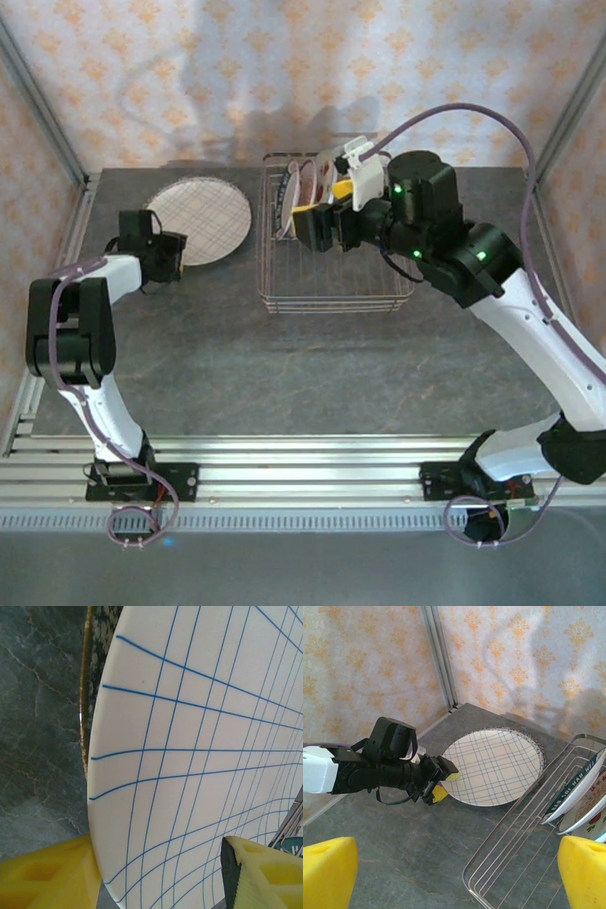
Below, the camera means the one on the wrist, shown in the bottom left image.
[request] Range to the speckled plate at pixel (x=97, y=656)?
[reply] ~7.8 cm
[request] How far away does the grid plate at pixel (x=214, y=732) sit from the point where this was shot?
[reply] ~13.0 cm
[request] From where the camera stands, is the surface at (x=228, y=824) or the surface at (x=78, y=619) closer?
[reply] the surface at (x=78, y=619)
[request] How far does the camera sit from the surface at (x=72, y=637)?
[reply] ~9.2 cm
[request] Is the surface at (x=87, y=843) less than 6 cm away from where the picture was taken? Answer yes or no.
[reply] no
[request] How far does the camera sit from the surface at (x=97, y=757)?
[reply] ~8.1 cm
[request] What's the distance from my viewpoint to the surface at (x=130, y=870)?
[reply] ~10.8 cm
